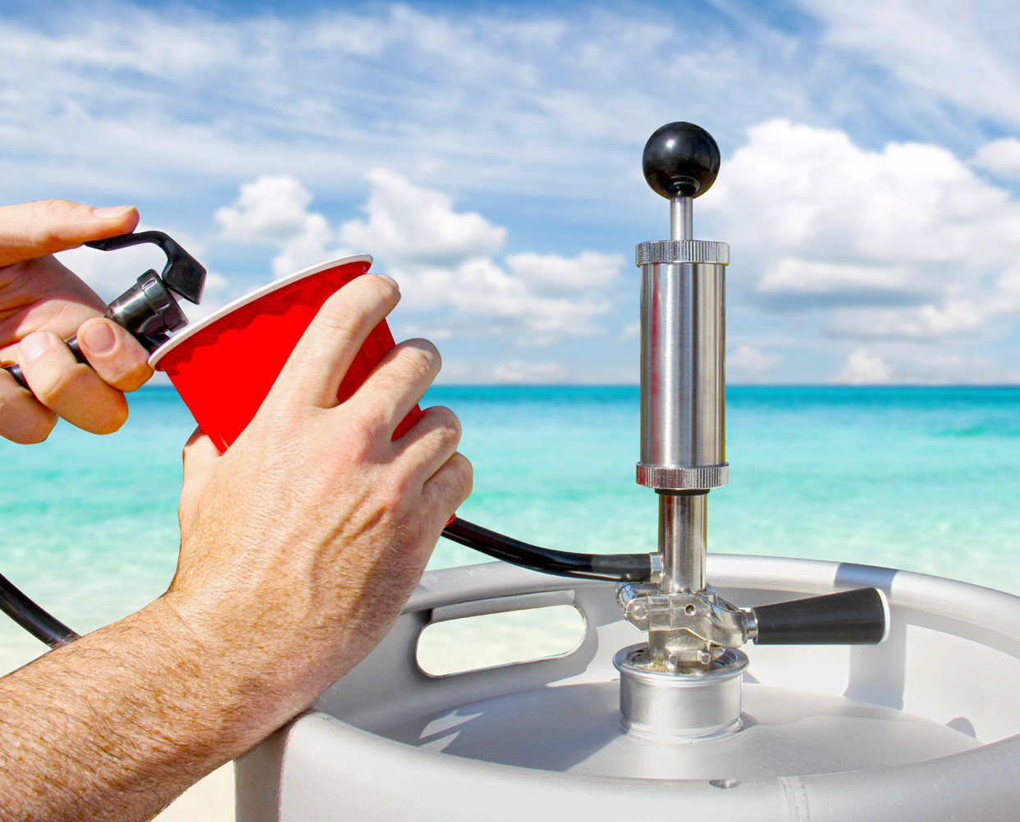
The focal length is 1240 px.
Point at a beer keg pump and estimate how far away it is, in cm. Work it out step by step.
Location: (685, 479)
Edges: (670, 128), (721, 729)
Span in the image = sqrt((721 - 670)**2 + (729 - 128)**2) = 603 px
Real span ~ 28.6 cm
Distance from the camera = focal length * real span / span in the image = 1240 * 28.6 / 603 = 58.8 cm
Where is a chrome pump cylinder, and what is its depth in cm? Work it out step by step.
Location: (683, 390)
Edges: (683, 588), (685, 197)
Span in the image = sqrt((685 - 683)**2 + (588 - 197)**2) = 391 px
Real span ~ 18.3 cm
Distance from the camera = focal length * real span / span in the image = 1240 * 18.3 / 391 = 58.0 cm
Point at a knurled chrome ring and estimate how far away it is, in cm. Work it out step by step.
Location: (681, 252)
Edges: (634, 252), (729, 251)
Span in the image = sqrt((729 - 634)**2 + (252 - 251)**2) = 95 px
Real span ~ 4.4 cm
Distance from the camera = focal length * real span / span in the image = 1240 * 4.4 / 95 = 57.4 cm
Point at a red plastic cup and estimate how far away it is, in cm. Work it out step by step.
Location: (261, 349)
Edges: (176, 388), (372, 263)
Span in the image = sqrt((372 - 176)**2 + (388 - 263)**2) = 232 px
Real span ~ 10.0 cm
Distance from the camera = focal length * real span / span in the image = 1240 * 10.0 / 232 = 53.4 cm
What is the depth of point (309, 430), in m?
0.520
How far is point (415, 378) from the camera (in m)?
0.546
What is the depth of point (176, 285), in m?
0.580
